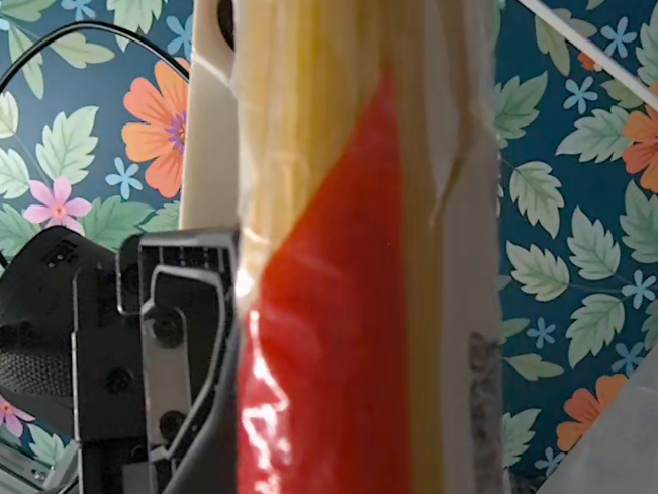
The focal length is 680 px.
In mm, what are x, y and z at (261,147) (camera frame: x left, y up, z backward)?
(6, 10, -75)

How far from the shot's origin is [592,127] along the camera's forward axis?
60.7cm

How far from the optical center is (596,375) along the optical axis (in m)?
0.656

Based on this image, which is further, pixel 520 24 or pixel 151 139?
pixel 151 139

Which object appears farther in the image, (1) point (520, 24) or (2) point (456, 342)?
(1) point (520, 24)

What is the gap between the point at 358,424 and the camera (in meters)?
0.067

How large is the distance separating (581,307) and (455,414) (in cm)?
62.5

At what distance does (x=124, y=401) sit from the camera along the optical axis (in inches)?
7.02

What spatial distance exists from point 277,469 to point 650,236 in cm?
63.5

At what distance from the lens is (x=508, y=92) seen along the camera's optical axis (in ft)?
2.009

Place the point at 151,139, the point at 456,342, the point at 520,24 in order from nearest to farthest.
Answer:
the point at 456,342, the point at 520,24, the point at 151,139

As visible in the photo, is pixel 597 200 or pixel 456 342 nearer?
pixel 456 342

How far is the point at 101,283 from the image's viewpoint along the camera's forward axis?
7.70 inches

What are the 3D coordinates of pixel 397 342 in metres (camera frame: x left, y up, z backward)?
(-0.008, -0.009, -0.069)

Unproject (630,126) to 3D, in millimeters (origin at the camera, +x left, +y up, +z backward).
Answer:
(-278, 102, -602)

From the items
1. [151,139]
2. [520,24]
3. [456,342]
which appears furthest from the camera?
[151,139]

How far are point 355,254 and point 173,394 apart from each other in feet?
0.336

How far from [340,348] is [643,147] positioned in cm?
61.7

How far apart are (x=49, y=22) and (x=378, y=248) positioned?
0.657 meters

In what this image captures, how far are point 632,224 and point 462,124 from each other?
611 millimetres

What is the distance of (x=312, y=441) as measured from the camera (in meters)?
0.067

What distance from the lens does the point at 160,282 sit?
0.164 metres

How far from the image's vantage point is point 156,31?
64.1cm
